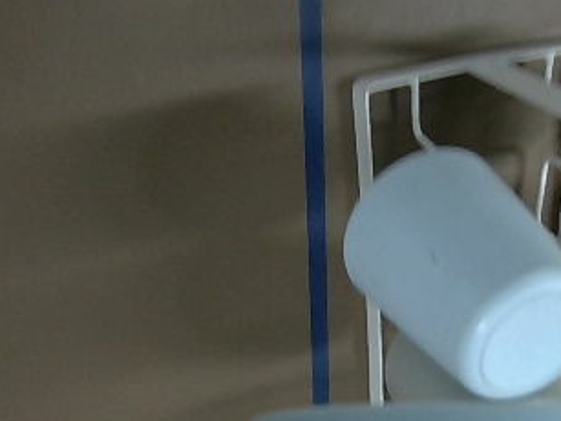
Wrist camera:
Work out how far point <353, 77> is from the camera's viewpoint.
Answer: 401 millimetres
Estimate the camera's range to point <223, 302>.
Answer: 423 millimetres
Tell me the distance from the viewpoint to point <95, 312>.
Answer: 400 millimetres
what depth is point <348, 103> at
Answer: 405 millimetres
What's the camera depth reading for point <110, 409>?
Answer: 423 millimetres
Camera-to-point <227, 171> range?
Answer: 396 millimetres
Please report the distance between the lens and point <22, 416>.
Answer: 407 millimetres
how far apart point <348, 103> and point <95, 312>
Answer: 152 millimetres
